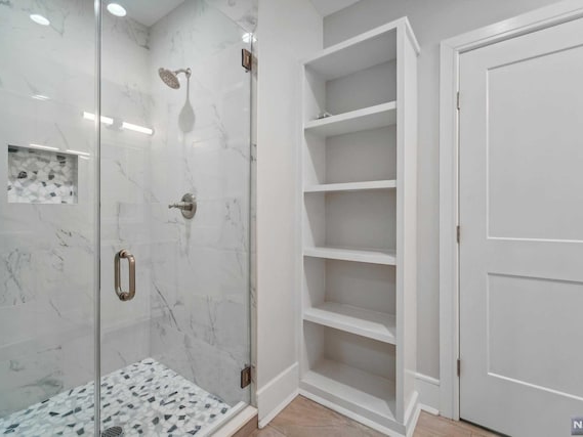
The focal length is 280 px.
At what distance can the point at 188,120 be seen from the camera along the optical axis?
162 cm

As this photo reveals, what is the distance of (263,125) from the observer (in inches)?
62.2

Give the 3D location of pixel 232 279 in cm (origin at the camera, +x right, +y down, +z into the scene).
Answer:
(-34, 35, 159)

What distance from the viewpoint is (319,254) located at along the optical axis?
5.61ft

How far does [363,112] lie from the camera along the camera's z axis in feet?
5.12

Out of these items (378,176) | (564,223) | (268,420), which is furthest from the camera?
(378,176)

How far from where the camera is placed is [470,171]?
4.96 feet

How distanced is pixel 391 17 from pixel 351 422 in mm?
2421

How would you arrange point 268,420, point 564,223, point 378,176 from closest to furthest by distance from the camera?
point 564,223, point 268,420, point 378,176

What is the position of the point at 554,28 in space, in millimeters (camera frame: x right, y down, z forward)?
(1246, -901, 1314)

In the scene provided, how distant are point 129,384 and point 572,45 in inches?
111

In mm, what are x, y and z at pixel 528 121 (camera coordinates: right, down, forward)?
(1171, -481, 1374)

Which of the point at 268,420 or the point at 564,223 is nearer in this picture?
the point at 564,223

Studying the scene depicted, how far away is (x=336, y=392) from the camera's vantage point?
1.65 metres

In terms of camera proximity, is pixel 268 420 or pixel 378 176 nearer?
pixel 268 420

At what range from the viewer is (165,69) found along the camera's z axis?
1582 mm

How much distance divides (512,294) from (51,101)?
2651 millimetres

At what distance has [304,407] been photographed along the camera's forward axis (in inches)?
64.5

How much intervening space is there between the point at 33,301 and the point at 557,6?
299 cm

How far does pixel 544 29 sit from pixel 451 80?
41 centimetres

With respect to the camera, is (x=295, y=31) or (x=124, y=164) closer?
(x=124, y=164)

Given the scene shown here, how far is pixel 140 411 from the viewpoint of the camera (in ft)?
4.74

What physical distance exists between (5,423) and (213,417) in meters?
1.00
